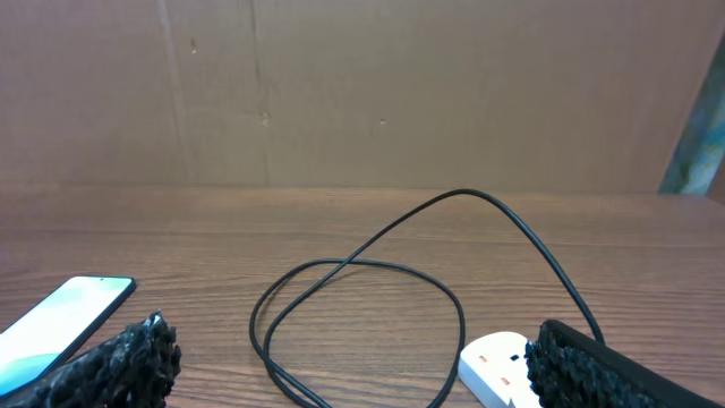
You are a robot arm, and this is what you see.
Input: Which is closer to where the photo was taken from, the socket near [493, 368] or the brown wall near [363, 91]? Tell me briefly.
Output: the socket
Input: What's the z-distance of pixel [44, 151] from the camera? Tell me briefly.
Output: About 25.2 in.
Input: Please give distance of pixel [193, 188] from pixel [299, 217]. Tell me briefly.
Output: Estimated: 8.9 in.
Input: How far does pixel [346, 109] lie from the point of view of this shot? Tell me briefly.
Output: Roughly 23.1 in from the viewpoint.
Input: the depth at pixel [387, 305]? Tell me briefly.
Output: I'd estimate 14.6 in.
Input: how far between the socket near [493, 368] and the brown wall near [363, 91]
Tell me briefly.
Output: It's about 17.0 in.
